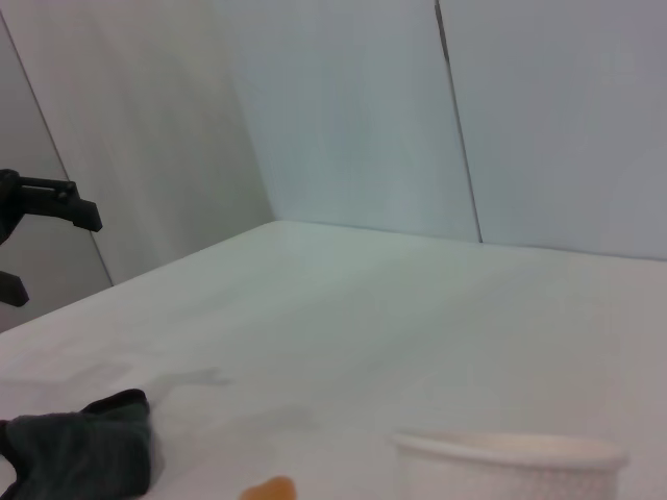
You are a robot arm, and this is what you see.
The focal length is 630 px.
Give the 3D distance separating the point at x=188, y=29 and the point at x=641, y=31. [m] A rough figure will do.
Answer:
0.87
Quick one: depth of the point at x=98, y=238? [m] A rough figure will do.
Answer:
1.98
Estimate depth: the point at x=641, y=31. [m] A rough figure will do.
Answer:
0.42
i need the depth for the point at x=570, y=413
[m] A rough figure will do.
Answer:
0.34
Say the depth of the point at x=216, y=273. [m] A rough figure will do.
Answer:
0.73
How far is the point at x=559, y=347 away from the point at x=551, y=281? [m] A rough figure will do.
Answer:
0.10
How far into the scene is the point at x=188, y=29, counting from the camera? [m] A rough figure will do.
Answer:
1.11
What's the difference between how far the point at x=551, y=281 is and how far the point at x=559, y=347 is from the camera? [m] A rough figure will do.
Answer:
0.09
